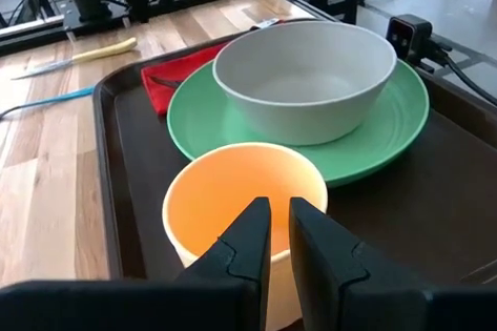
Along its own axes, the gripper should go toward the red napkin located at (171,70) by 13 cm to the left and 0 cm up.
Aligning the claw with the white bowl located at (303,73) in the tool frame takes 5 cm to the right and 1 cm up.
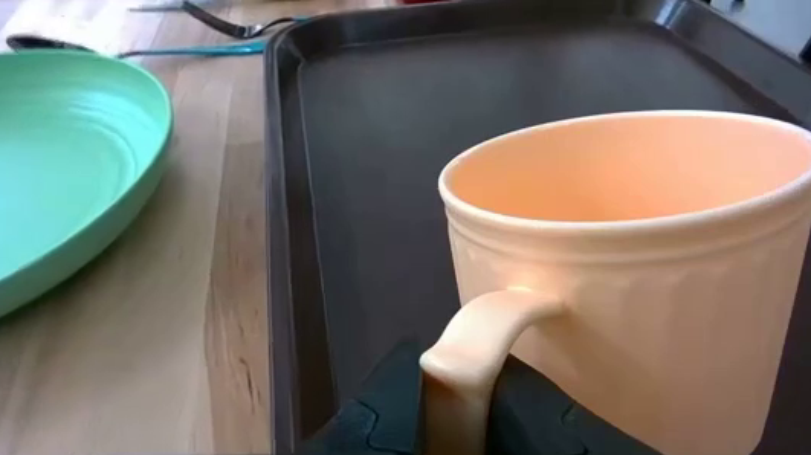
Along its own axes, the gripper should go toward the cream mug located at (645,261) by 3 cm to the right and 3 cm up.
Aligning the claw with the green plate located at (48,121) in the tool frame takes 26 cm to the left and 4 cm up.
